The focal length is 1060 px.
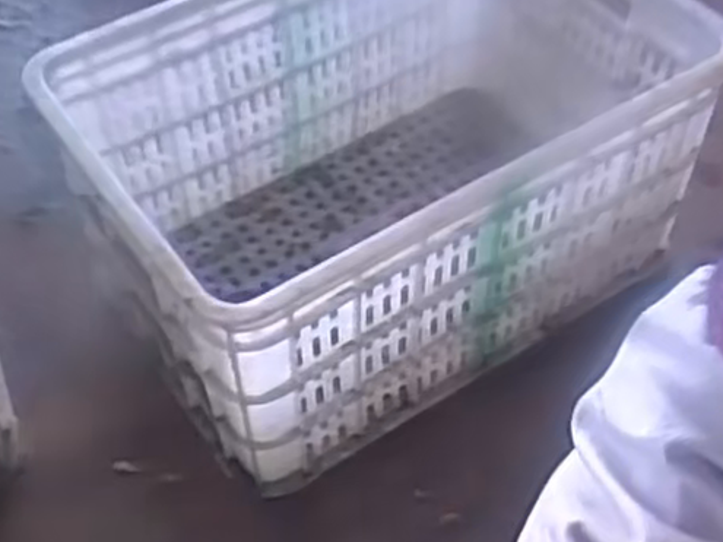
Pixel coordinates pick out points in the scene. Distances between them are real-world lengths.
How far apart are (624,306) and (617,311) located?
0.55 inches

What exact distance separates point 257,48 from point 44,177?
0.36m

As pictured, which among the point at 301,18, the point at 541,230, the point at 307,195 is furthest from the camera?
the point at 307,195

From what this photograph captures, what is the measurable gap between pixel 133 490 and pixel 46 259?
0.28 meters

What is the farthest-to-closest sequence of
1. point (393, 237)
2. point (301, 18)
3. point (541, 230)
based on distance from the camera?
1. point (301, 18)
2. point (541, 230)
3. point (393, 237)

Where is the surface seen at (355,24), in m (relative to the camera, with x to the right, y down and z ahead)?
(-0.006, -0.245, 1.062)

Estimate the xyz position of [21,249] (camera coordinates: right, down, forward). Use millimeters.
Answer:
(-350, -23, 1082)

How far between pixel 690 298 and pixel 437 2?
0.79 metres

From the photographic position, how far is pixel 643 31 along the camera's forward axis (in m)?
0.99

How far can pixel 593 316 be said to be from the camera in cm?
105.3

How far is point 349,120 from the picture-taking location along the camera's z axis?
113.2 cm

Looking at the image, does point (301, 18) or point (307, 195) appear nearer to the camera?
point (301, 18)

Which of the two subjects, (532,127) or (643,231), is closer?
(643,231)

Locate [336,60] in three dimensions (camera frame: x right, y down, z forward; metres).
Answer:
(-0.025, -0.212, 1.077)

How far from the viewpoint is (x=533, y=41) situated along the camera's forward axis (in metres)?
1.15

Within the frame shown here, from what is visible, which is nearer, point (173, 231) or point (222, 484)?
point (222, 484)

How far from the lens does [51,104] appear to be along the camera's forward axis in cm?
86.6

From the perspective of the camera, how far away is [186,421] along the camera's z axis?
3.263ft

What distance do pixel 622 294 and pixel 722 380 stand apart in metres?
0.73

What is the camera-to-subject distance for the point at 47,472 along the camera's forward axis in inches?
37.73

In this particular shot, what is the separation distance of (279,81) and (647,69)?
0.35 m

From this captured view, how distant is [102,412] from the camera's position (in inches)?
39.93

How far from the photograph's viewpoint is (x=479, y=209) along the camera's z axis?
2.706 feet
